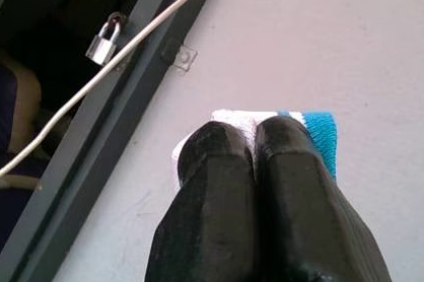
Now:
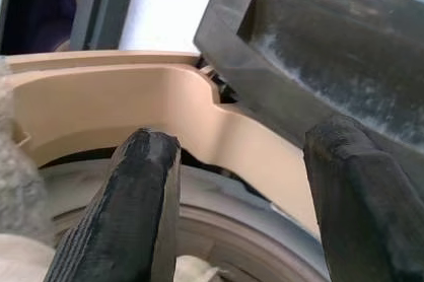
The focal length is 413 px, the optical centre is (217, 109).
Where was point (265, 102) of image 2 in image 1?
out of view
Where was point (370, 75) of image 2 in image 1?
out of view
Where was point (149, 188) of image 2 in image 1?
on the gripper
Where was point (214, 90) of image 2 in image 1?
out of view
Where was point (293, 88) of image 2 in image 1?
out of view
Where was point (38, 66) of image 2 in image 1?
out of view
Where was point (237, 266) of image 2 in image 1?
out of view
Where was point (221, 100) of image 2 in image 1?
out of view
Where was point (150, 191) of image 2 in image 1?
on the gripper
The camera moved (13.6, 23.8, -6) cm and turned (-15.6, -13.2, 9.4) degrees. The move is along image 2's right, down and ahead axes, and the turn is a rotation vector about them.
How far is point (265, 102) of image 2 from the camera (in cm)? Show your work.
In image 1: out of view, so can't triangulate
Estimated depth ≈ 41.5 cm
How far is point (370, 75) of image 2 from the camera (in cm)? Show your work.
In image 1: out of view, so can't triangulate
Estimated depth ≈ 37.4 cm
